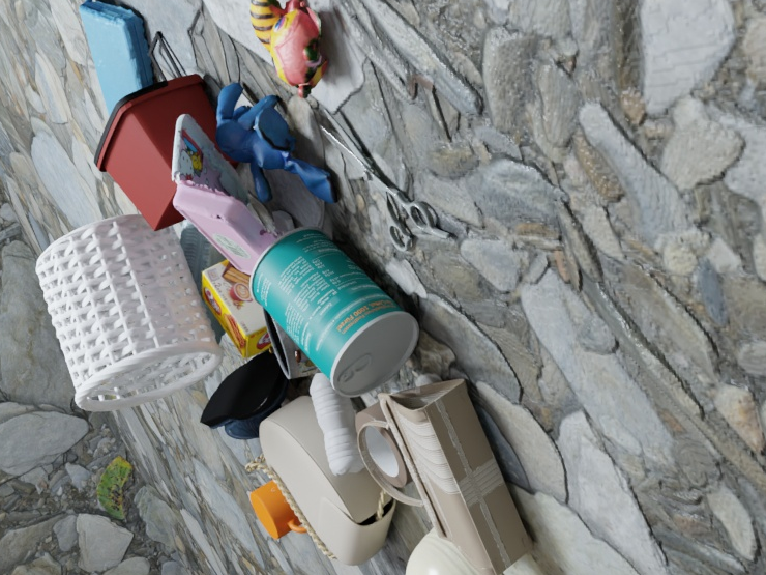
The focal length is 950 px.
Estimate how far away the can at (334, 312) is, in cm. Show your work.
Edge pixels: (267, 248), (395, 375)
Real size ≈ 17.4 cm
Apparent size = √((395 − 267)² + (375 − 248)²) = 180 px
Distance = focal length × real size / apparent size = 950 × 17.4 / 180 = 91.8 cm
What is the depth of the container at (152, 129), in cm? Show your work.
Edge pixels: (160, 32), (156, 230)
Real size ≈ 22.5 cm
Apparent size = √((160 − 156)² + (230 − 32)²) = 198 px
Distance = focal length × real size / apparent size = 950 × 22.5 / 198 = 108.0 cm
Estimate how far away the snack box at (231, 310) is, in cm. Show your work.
Edge pixels: (214, 264), (258, 354)
Real size ≈ 12.1 cm
Apparent size = √((258 − 214)² + (354 − 264)²) = 100 px
Distance = focal length × real size / apparent size = 950 × 12.1 / 100 = 115.0 cm
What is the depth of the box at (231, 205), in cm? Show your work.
Edge pixels: (176, 121), (269, 248)
Real size ≈ 16.1 cm
Apparent size = √((269 − 176)² + (248 − 121)²) = 157 px
Distance = focal length × real size / apparent size = 950 × 16.1 / 157 = 97.4 cm
